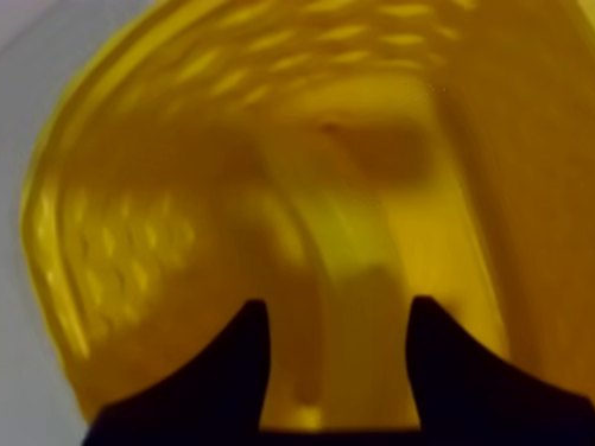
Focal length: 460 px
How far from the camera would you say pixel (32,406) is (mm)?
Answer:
294 mm
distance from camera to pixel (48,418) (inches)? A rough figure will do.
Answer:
11 in
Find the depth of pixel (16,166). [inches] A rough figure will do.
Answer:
11 in
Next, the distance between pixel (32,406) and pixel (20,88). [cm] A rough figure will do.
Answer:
24 cm
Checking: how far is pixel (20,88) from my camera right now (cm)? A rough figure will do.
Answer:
29 cm
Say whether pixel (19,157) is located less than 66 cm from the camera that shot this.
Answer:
yes
